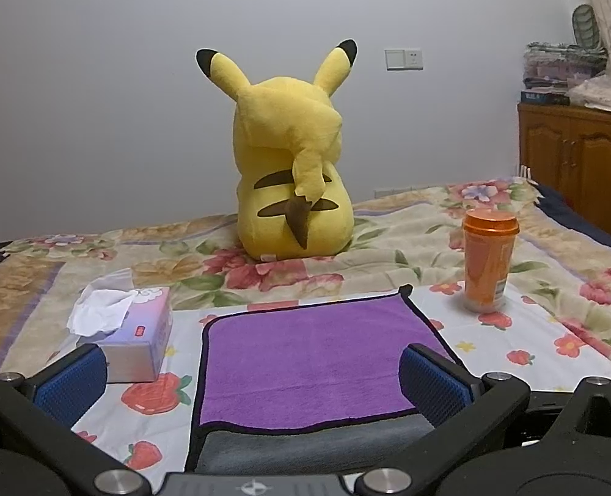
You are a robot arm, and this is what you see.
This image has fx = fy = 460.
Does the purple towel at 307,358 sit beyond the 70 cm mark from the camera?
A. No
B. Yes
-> A
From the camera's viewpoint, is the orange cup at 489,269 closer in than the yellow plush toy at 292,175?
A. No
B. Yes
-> B
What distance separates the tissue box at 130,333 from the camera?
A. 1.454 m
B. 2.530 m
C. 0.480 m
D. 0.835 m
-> C
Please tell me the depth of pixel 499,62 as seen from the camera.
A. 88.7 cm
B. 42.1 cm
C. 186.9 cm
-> C
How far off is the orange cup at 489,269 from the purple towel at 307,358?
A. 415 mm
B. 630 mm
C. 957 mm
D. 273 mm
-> D
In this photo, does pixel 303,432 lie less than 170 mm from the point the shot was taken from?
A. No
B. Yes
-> A
